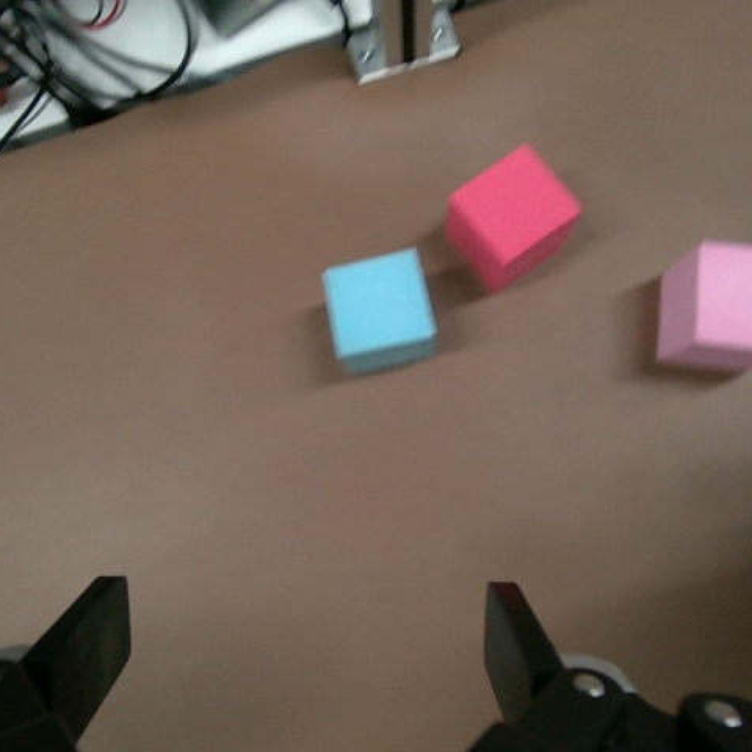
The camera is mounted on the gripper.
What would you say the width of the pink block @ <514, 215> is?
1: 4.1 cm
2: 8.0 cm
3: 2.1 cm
2
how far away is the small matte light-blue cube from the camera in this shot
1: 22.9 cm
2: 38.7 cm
2
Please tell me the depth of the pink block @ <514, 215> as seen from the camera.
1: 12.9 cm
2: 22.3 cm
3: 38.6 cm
3
